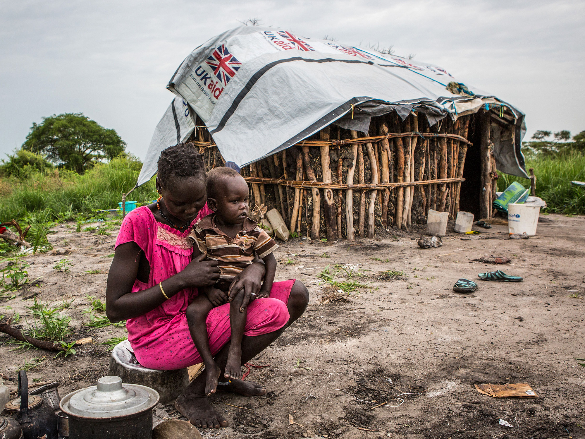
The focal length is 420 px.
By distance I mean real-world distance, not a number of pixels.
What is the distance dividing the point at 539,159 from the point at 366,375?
12122mm

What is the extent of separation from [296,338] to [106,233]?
4.87 metres

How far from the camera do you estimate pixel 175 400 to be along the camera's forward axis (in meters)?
1.94

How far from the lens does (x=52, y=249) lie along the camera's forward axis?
539 cm

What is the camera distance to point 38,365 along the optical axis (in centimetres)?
237

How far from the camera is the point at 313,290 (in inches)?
146

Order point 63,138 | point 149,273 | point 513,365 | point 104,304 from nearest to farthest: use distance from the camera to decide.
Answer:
point 149,273
point 513,365
point 104,304
point 63,138

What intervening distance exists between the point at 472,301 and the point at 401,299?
562mm

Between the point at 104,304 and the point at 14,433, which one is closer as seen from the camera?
the point at 14,433

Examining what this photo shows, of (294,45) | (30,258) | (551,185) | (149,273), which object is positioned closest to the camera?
(149,273)

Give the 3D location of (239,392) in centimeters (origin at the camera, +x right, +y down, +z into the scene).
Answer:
(-25, 83, 203)

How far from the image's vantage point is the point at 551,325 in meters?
2.84

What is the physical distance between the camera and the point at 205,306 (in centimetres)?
179

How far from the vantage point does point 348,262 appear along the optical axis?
185 inches

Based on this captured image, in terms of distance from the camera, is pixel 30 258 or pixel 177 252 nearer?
pixel 177 252

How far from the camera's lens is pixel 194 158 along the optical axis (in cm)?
171

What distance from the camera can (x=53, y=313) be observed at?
2.93 metres

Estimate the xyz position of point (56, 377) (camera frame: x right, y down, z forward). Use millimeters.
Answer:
(-1258, 841, 2232)

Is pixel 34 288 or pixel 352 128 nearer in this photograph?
pixel 34 288

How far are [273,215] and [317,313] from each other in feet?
9.14

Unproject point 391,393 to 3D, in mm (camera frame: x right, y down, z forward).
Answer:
(482, 851, 2047)

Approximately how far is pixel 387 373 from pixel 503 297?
176 centimetres

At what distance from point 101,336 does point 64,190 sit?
25.1 ft
